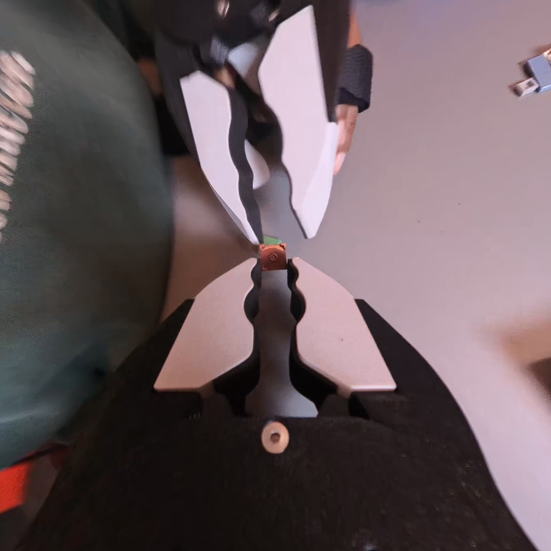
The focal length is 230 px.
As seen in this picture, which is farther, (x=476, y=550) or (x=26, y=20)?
(x=26, y=20)

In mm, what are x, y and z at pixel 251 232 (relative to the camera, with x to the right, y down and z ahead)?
(-15, -27, 142)

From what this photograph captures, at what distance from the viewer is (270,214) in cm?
20.1

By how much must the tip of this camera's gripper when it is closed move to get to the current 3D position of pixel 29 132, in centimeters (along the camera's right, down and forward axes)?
(-15.8, -8.4, 0.5)

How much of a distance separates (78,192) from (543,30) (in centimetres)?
33.0

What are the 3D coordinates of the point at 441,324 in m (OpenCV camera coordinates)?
(0.097, 0.029, 0.135)

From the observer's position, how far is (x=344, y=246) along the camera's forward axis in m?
0.168

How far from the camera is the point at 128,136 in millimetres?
205

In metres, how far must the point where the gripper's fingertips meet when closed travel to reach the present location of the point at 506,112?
0.174

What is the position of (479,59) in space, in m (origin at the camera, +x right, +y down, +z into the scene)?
(0.141, -0.149, 0.159)

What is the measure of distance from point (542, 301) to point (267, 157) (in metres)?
0.212

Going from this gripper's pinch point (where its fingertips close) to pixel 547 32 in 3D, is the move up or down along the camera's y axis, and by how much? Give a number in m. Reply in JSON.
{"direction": "up", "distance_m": 0.146}

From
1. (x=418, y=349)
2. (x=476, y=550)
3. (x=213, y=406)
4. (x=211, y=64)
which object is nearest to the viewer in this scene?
(x=476, y=550)

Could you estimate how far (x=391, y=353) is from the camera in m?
0.072

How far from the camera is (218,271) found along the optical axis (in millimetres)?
210

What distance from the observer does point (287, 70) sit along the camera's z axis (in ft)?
0.324

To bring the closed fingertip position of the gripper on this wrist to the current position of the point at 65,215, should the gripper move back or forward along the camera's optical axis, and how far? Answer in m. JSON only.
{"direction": "forward", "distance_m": 0.019}

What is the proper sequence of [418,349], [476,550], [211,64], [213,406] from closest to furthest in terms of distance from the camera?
[476,550] < [213,406] < [211,64] < [418,349]

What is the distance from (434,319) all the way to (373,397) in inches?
4.01

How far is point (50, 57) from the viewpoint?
0.163m

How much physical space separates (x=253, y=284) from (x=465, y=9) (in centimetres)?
25.9

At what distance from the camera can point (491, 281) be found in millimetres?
130

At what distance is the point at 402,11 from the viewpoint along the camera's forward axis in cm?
19.2

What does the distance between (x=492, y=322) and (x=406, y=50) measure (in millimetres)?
211

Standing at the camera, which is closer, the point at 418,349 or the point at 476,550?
the point at 476,550

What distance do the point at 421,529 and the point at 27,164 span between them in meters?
0.241

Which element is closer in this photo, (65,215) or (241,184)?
(241,184)
